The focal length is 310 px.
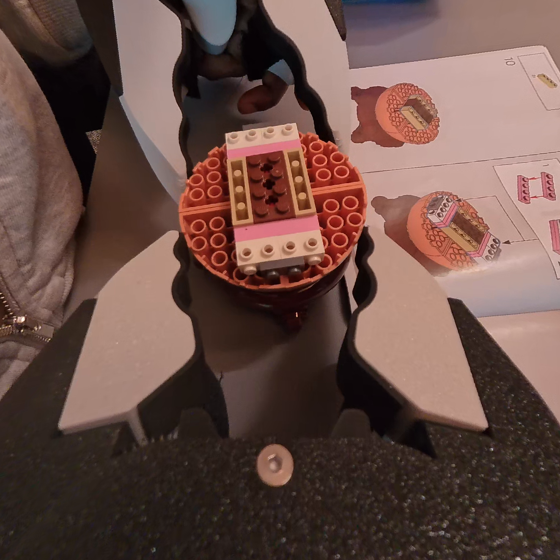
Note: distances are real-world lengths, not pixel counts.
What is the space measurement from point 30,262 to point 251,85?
0.19m

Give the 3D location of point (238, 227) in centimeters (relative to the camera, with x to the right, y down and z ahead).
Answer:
(-1.6, -2.1, 11.4)

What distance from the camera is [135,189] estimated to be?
0.655 ft

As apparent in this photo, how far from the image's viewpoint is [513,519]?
0.05m

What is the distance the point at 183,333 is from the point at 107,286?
1.28 inches

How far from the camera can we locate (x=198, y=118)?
0.709 ft

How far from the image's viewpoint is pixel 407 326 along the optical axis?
0.08 metres

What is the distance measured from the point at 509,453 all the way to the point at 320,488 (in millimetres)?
36

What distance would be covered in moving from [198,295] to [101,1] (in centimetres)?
13.7

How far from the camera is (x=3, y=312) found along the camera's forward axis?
0.14 meters

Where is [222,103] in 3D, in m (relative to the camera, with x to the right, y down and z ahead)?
(-0.044, -0.136, 0.220)

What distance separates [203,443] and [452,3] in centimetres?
35.8

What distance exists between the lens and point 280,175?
117 mm

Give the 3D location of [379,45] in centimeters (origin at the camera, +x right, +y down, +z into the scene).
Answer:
(7.9, -18.9, 22.8)

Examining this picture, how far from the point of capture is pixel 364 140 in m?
0.20

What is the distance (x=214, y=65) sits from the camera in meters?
0.17

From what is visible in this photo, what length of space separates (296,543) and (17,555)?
0.122 ft

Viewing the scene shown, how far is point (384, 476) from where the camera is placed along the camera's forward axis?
51mm
